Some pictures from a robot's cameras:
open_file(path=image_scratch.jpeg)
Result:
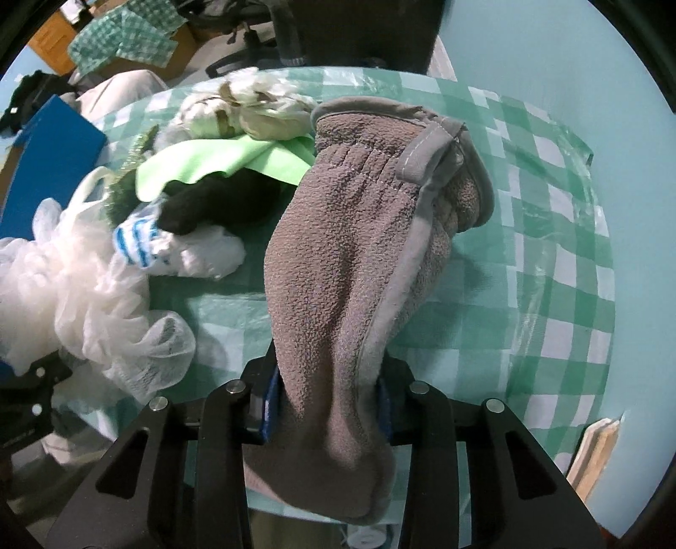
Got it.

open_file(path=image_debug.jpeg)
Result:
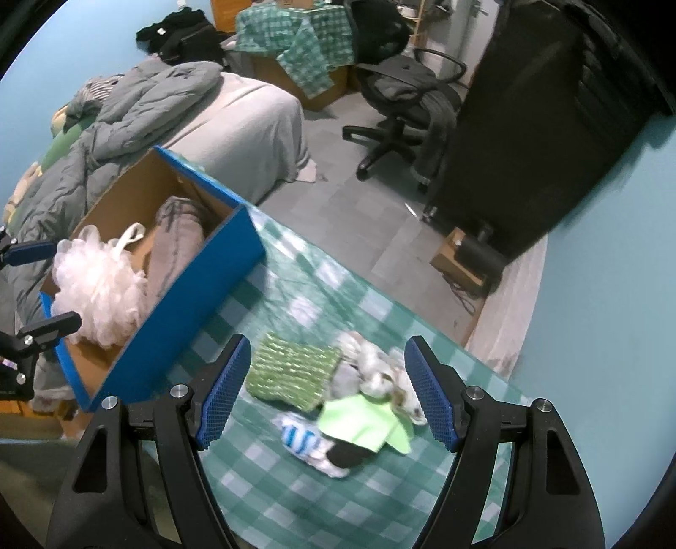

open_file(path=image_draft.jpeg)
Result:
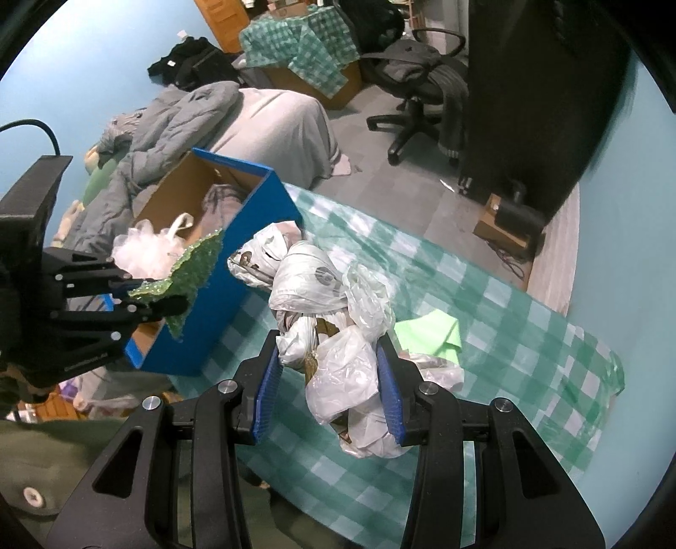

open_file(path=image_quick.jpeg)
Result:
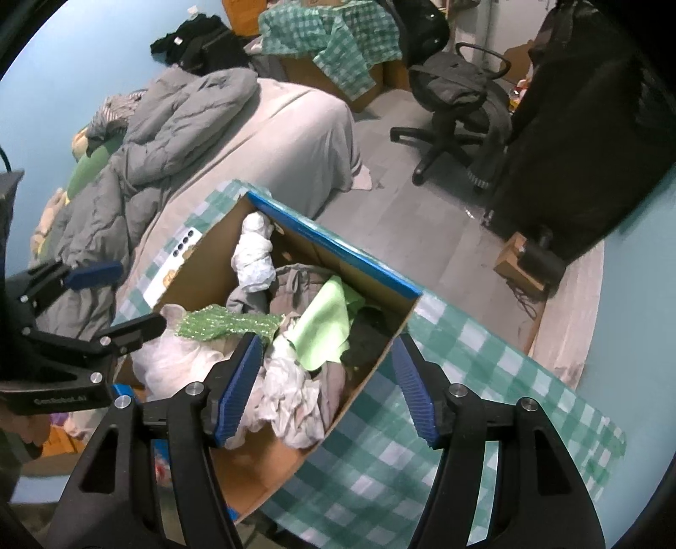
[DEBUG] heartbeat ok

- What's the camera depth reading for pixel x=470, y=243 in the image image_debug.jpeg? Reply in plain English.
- About 36.8 inches.
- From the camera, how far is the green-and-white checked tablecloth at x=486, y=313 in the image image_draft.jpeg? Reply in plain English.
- It's roughly 10.8 inches from the lens.
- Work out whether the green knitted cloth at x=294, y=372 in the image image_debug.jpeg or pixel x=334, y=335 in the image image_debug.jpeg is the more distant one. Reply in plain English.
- The more distant is pixel x=334, y=335 in the image image_debug.jpeg.
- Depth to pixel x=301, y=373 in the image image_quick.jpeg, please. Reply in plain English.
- I'd estimate 9.1 inches.
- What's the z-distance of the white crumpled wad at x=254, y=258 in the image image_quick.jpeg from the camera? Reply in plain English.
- Roughly 11.3 inches from the viewpoint.
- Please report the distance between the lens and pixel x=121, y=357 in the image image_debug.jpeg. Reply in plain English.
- Around 7.3 inches.
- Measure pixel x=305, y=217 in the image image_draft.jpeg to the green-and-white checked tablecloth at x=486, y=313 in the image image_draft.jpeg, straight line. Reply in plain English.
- Somewhere around 11.5 inches.
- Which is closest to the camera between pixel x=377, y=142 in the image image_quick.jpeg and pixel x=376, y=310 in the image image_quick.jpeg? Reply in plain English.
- The nearer one is pixel x=376, y=310 in the image image_quick.jpeg.
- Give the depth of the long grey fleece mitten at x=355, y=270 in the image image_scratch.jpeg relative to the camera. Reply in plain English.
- Roughly 3.3 inches from the viewpoint.
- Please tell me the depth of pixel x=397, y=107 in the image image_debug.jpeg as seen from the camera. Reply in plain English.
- 32.8 inches or so.
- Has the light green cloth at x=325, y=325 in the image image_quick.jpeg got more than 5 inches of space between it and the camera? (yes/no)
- yes
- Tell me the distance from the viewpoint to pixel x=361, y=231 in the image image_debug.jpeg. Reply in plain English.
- Its depth is about 46.2 inches.
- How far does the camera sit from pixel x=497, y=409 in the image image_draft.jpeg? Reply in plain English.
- That's 2.4 inches.
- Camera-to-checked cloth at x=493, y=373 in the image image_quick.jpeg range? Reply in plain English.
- Maybe 10.6 inches.
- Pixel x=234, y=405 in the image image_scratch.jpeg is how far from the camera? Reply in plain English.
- Estimated at 2.7 inches.
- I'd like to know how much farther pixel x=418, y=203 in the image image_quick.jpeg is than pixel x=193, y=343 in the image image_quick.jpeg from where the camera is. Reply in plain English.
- Pixel x=418, y=203 in the image image_quick.jpeg is farther by 36.7 inches.
